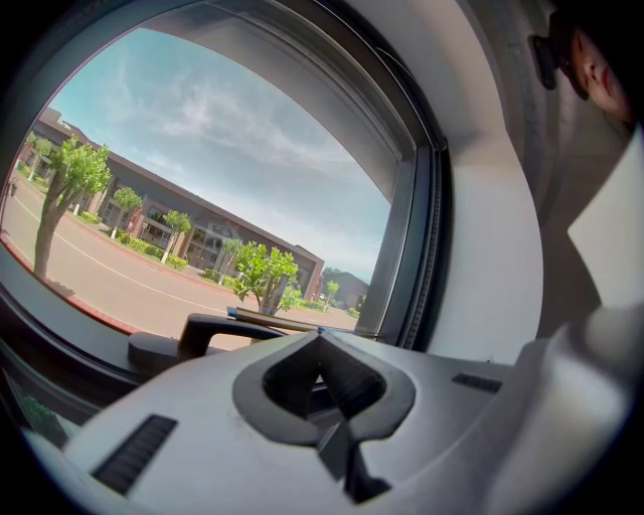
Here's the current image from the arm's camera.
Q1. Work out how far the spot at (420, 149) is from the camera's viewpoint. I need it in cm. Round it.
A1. around 45 centimetres

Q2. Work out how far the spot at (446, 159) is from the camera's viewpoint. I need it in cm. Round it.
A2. around 40 centimetres

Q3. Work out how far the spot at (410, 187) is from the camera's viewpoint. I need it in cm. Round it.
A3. around 45 centimetres

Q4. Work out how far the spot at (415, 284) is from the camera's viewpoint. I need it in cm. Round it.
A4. around 34 centimetres

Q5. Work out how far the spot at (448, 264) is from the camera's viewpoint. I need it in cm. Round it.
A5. around 34 centimetres

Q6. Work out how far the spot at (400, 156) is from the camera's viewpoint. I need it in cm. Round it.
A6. around 51 centimetres

